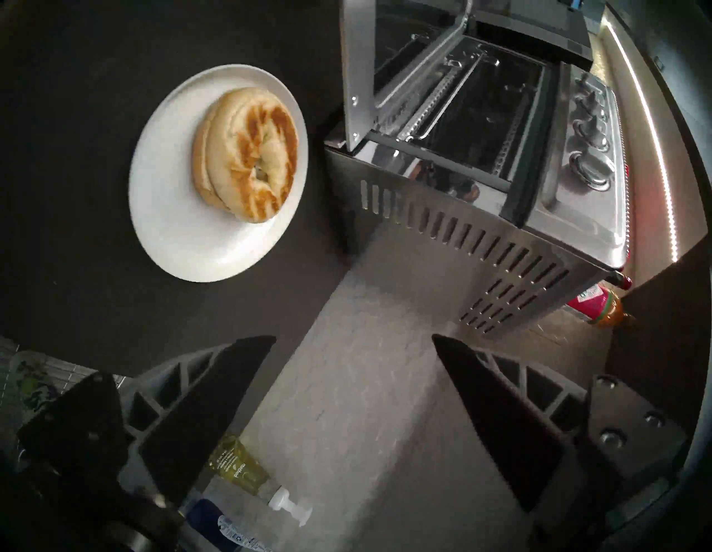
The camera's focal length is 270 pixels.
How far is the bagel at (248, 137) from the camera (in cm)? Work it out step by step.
True span ≈ 9.6 cm
Edges: (231, 213), (260, 87)
Span in pixels = √((260 - 231)² + (213 - 87)²) = 129 px
Depth = focal length · true span / span in pixels = 270 · 9.6 / 129 = 20.1 cm
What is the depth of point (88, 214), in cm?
14.1
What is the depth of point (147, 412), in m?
0.062
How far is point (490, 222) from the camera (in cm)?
25.3
